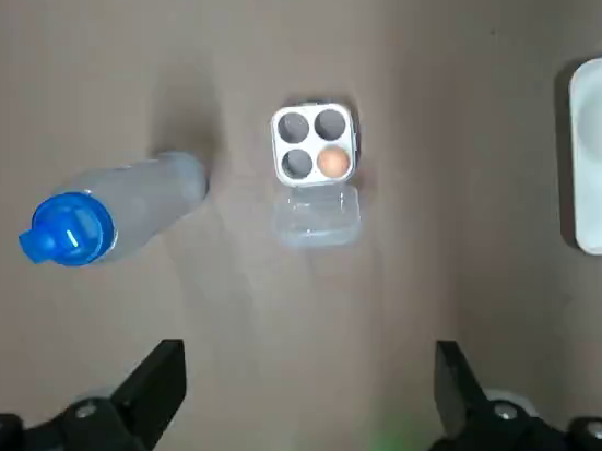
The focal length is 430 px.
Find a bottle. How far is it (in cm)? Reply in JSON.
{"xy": [103, 215], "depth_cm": 36.1}
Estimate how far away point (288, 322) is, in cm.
63.1
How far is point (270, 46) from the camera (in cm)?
54.4
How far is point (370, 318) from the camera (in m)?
0.628
